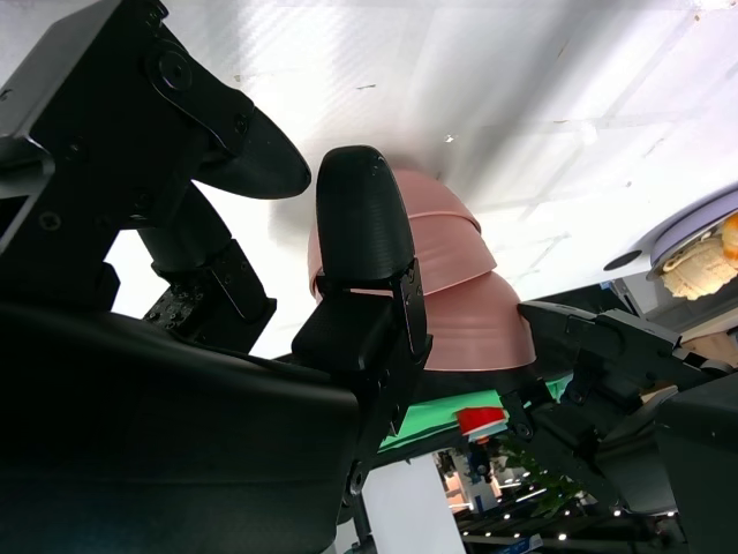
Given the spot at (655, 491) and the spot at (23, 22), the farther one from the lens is the spot at (655, 491).
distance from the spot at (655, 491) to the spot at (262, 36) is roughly 11 in
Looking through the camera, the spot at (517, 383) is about 11 in away.
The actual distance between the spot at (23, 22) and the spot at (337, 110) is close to 6 in.
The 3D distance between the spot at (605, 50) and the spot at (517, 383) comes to 8 in.
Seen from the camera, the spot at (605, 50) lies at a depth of 11 in.
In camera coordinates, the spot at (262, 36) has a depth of 8 in.
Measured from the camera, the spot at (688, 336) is 67 in away.
